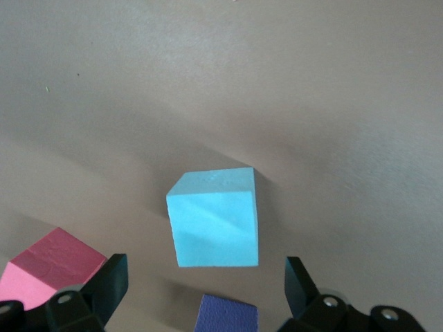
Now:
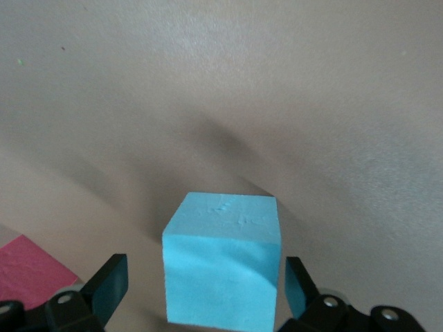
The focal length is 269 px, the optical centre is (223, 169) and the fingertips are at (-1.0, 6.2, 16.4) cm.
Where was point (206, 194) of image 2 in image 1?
[199, 171]
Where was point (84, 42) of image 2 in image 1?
[93, 67]
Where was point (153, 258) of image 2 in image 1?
[163, 231]
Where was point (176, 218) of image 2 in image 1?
[176, 187]
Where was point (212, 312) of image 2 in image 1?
[211, 253]
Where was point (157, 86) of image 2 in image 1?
[151, 93]
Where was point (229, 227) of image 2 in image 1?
[215, 187]
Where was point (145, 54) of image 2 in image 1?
[139, 70]
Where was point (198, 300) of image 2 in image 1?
[199, 245]
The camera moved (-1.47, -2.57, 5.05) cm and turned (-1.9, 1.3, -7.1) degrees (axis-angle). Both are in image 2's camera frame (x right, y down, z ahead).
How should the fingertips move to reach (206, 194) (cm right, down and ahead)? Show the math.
In image 1: (199, 171)
Lens distortion: small
With the camera's turn undone = (199, 171) rotated by (1.9, -1.3, 7.1) degrees = (193, 159)
Parallax in y = 159 - 194 = -35 px
Pixels from centre = 159 - 169 = -10 px
Depth = (focal length · move down - pixels from centre · move ahead) / parallax = (269 · (-2.57) - (-10) · 5.05) / (-35) = (-691.33 - (-50.5)) / (-35) = -640.83 / (-35) = 18.3 cm
Right of the camera = (x - centre x) · depth / focal length = (206 - 223) · 18.3 / 269 = -1.2 cm
Down from the camera = (y - centre y) · depth / focal length = (194 - 169) · 18.3 / 269 = 1.7 cm
Offset = (right, down, depth) - fingertips = (-1.2, 1.7, 18.3) - (-1.0, 6.2, 16.4) = (-0.2, -4.5, 1.9) cm
Between the fingers? no
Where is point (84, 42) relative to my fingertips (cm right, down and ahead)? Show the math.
In image 1: (93, 67)
Lens distortion: small
With the camera's turn undone = (93, 67) rotated by (1.9, -1.3, 7.1) degrees = (98, 39)
Parallax in x = 98 - 84 = 14 px
Pixels from centre = 98 - 223 = -125 px
Depth = (focal length · move right - pixels from centre · move ahead) / parallax = (269 · (-1.47) - (-125) · 5.05) / 14 = (-395.43 - (-631.25)) / 14 = 235.82 / 14 = 16.8 cm
Right of the camera = (x - centre x) · depth / focal length = (84 - 223) · 16.8 / 269 = -8.7 cm
Down from the camera = (y - centre y) · depth / focal length = (42 - 169) · 16.8 / 269 = -7.9 cm
Offset = (right, down, depth) - fingertips = (-8.7, -7.9, 16.8) - (-1.0, 6.2, 16.4) = (-7.7, -14.1, 0.4) cm
Between the fingers? no
